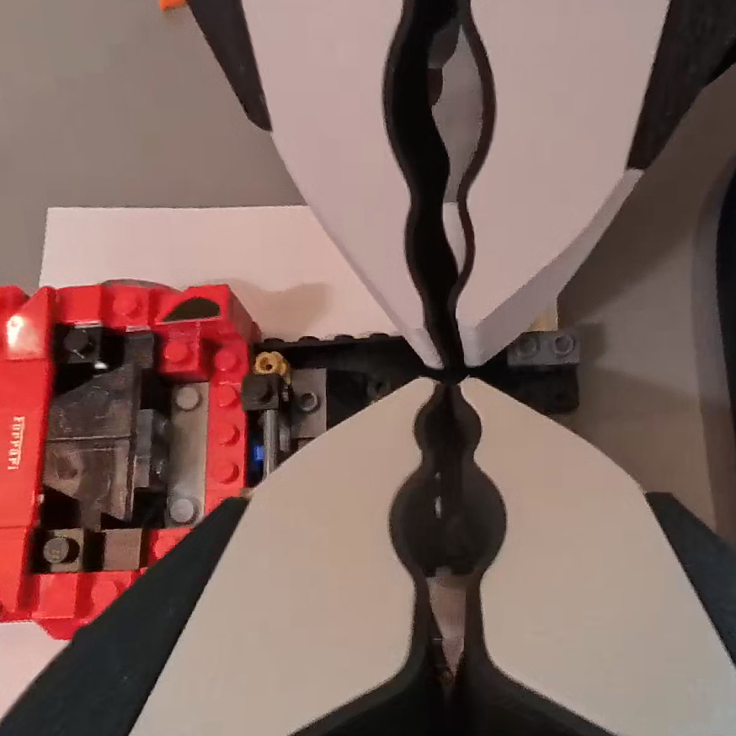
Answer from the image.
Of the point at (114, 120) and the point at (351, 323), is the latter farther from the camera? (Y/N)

N.

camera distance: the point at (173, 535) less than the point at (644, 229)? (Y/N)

Y.

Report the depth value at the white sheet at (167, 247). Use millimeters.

Approximately 184 mm.

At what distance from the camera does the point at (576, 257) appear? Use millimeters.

Approximately 114 mm.

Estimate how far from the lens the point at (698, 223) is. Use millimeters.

Approximately 168 mm.

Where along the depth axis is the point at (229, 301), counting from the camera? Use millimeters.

Approximately 148 mm.

